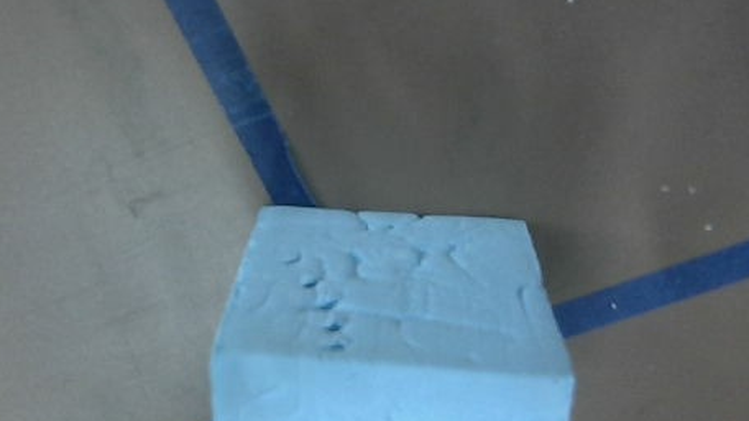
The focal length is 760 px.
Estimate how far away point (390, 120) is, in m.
0.17
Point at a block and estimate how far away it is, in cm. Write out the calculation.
Pixel: (390, 367)
Edges: (212, 389), (572, 389)
Apparent span = 572 - 212 = 360 px
Actual span ≈ 5.8 cm
Distance = focal length × actual span / apparent span = 760 × 5.8 / 360 = 12.2 cm
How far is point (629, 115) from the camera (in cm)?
16.1
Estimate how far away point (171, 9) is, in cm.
15.8
